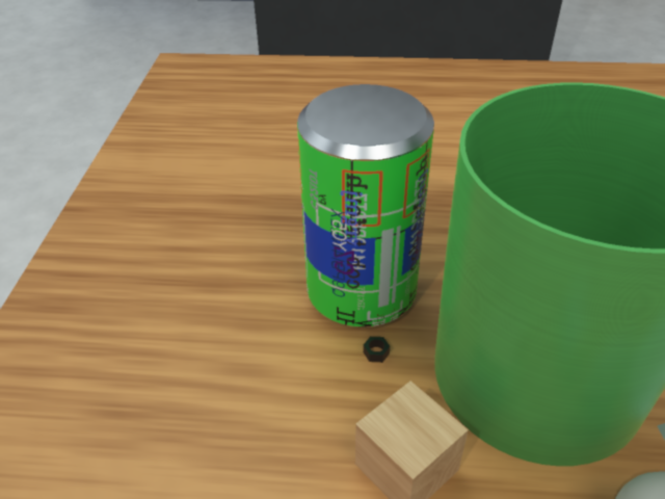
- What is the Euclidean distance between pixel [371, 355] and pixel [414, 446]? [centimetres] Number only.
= 8
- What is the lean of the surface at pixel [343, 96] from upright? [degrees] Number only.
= 90
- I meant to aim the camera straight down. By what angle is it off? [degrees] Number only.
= 48
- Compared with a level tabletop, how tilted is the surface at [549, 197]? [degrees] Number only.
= 89
